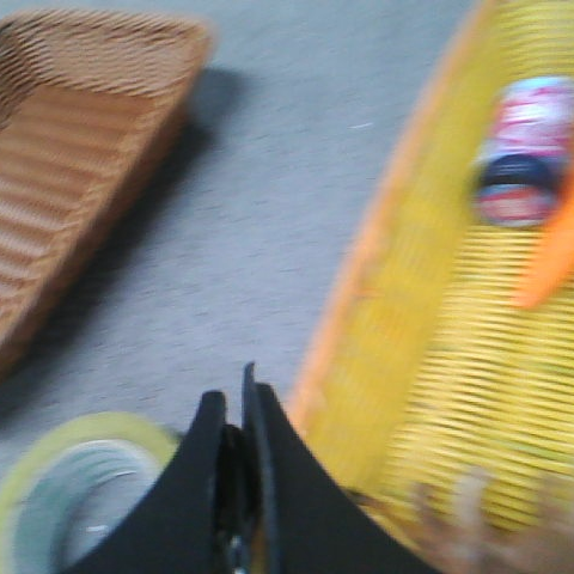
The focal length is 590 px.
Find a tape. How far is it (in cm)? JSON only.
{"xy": [97, 449], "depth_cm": 30.6}
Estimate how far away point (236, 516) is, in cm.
9.7
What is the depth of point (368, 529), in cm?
6.9
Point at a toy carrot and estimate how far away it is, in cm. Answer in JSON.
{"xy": [573, 233], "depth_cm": 32.2}
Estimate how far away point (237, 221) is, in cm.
42.9
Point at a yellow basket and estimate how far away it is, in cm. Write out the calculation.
Position in the image: (429, 379)
Edge pixels: (452, 46), (452, 486)
Size in pixels = 486 - 46 = 440 px
True size ~ 25.7 cm
Distance = focal length * true size / size in pixels = 590 * 25.7 / 440 = 34.5 cm
